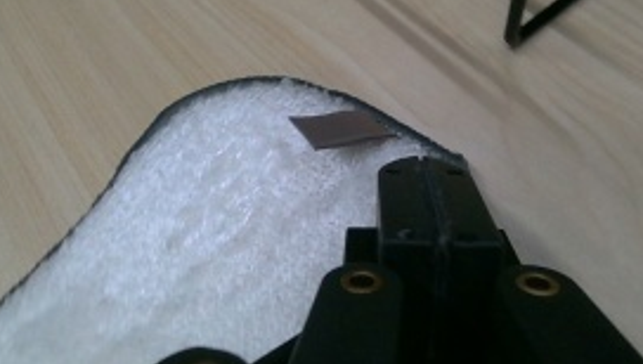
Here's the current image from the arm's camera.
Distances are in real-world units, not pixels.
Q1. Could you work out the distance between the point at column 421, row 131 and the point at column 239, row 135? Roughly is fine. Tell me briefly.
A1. 5 cm

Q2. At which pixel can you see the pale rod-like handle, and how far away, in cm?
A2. I can't see the pale rod-like handle here.

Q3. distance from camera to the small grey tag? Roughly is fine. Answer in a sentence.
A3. I'd estimate 13 cm.

